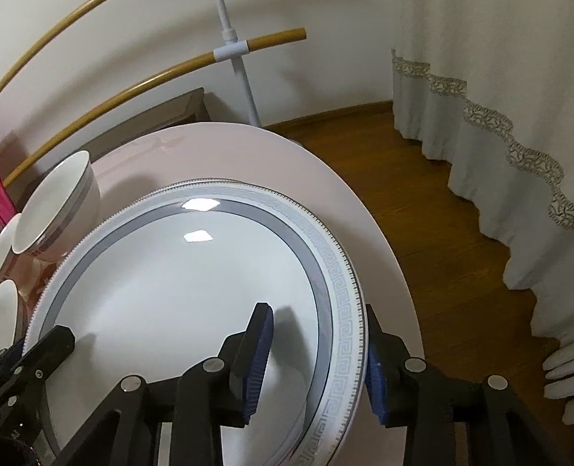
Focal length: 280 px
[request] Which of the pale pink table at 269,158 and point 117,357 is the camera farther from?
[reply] pale pink table at 269,158
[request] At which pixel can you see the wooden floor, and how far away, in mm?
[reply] 430,194, 984 mm
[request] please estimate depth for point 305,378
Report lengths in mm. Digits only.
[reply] 103
